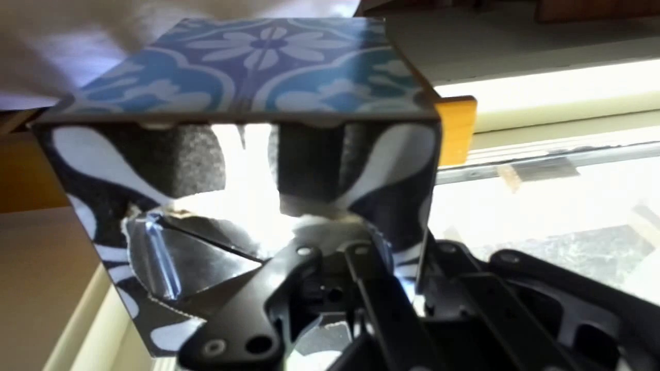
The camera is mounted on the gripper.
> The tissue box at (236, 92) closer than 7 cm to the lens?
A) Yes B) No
B) No
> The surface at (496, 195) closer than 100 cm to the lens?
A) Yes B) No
A) Yes
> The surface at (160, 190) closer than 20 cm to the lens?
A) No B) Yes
B) Yes
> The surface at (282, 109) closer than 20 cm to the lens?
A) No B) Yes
B) Yes
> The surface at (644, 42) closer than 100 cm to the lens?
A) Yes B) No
A) Yes
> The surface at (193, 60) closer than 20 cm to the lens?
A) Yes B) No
A) Yes
